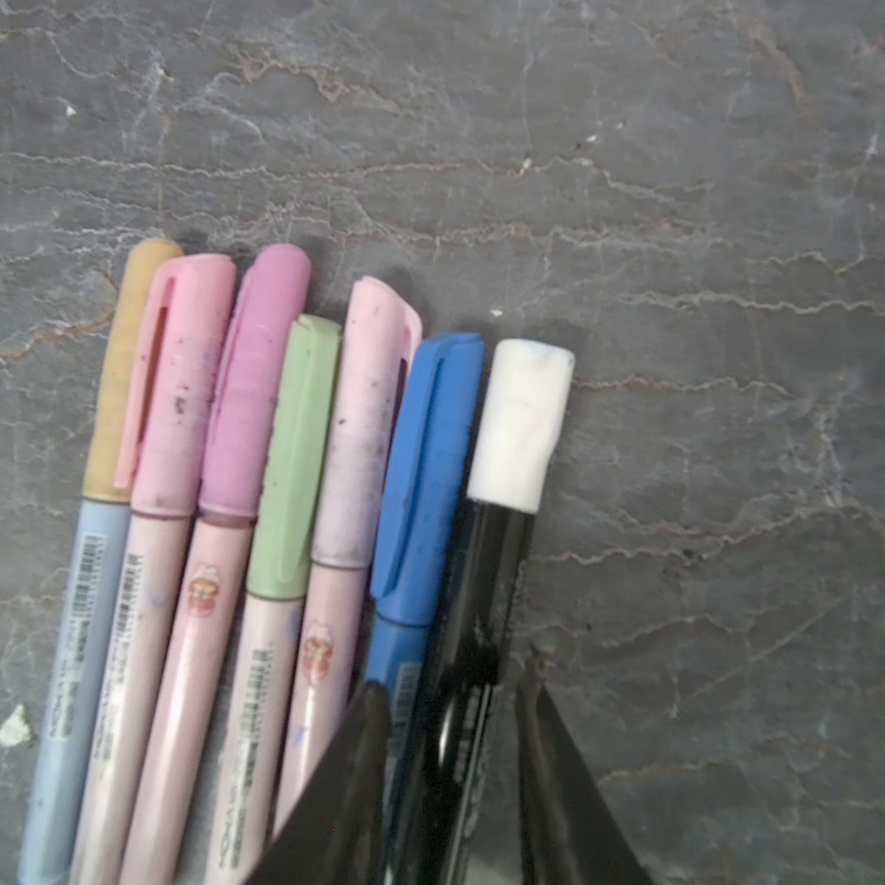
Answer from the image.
Does the black pen at (531, 373) appear on the left or right relative to the tool tip?
[1] left
[2] right
-> 2
teleop check: sideways distance from claw to the blue pen at (418, 499)?
-> left: 0.006 m
Along the line the hand is pointing, how far ahead of the fingertips does the black pen at (531, 373) lie?
[1] 0.030 m
[2] 0.014 m
-> 1
How much higher or lower than the tool line is the blue pen at (418, 499), as seen by the wrist camera?
[1] up: 0.032 m
[2] down: 0.032 m
-> 1
